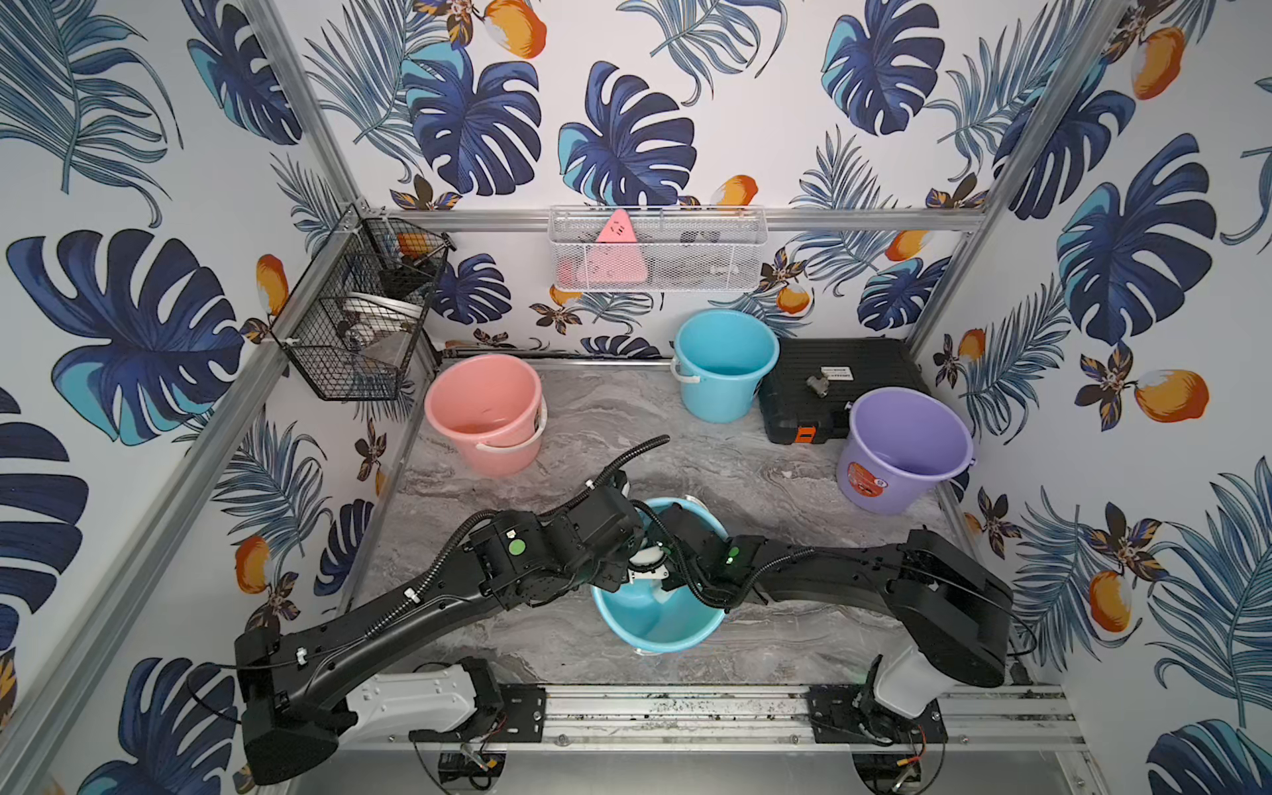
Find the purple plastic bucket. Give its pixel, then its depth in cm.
(900, 443), 88.2 cm
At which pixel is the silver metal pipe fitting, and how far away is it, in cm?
(821, 385), 107.7 cm
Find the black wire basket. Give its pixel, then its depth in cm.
(354, 327), 84.6 cm
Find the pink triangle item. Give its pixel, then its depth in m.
(616, 252), 0.939 m
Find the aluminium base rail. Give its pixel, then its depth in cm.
(578, 717), 77.0 cm
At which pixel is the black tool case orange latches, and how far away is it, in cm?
(806, 395), 108.2 cm
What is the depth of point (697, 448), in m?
1.088
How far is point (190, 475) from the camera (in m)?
0.573
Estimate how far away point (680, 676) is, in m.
0.802
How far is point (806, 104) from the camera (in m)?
0.805
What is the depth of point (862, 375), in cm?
111.9
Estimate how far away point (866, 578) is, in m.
0.498
